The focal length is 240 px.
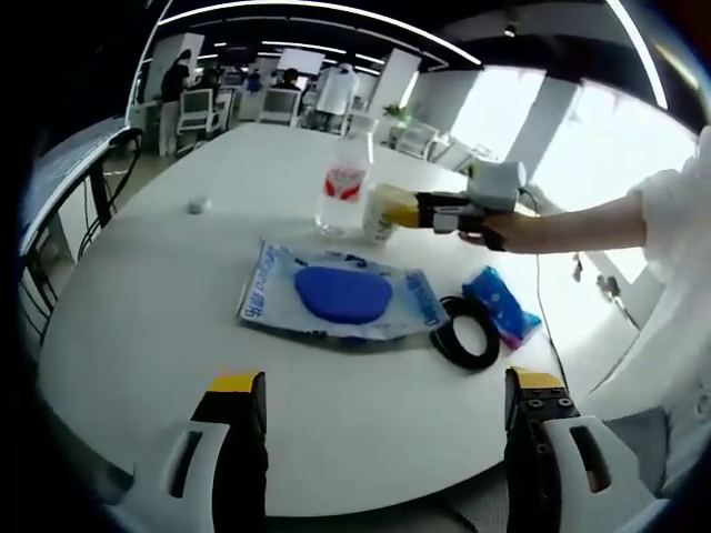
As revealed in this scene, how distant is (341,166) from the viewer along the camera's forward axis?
10.39 inches

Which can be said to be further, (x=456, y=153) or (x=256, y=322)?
(x=456, y=153)

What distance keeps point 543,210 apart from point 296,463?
2850mm

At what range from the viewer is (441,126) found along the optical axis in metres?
4.148

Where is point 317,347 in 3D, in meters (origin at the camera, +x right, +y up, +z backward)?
(-0.056, -0.067, -0.204)

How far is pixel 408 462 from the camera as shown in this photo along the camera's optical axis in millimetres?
146

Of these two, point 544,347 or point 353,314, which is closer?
point 353,314

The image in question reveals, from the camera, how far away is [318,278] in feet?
0.830

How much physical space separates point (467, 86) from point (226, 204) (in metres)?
5.111

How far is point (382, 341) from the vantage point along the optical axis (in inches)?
9.17

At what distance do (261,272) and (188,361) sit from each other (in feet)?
0.385

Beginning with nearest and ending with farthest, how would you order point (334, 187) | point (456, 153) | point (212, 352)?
1. point (212, 352)
2. point (334, 187)
3. point (456, 153)

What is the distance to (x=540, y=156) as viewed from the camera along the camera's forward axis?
2.121 m

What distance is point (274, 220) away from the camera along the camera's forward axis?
32.1 cm

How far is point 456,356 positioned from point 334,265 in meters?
0.178

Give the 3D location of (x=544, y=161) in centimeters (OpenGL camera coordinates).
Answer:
(202.0, 135.6, -208.8)

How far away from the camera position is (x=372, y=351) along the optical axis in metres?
0.220

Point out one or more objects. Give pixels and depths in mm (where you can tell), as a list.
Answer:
- bottle (343, 184): 279 mm
- worktop (167, 322)
- paper cup (376, 230): 338 mm
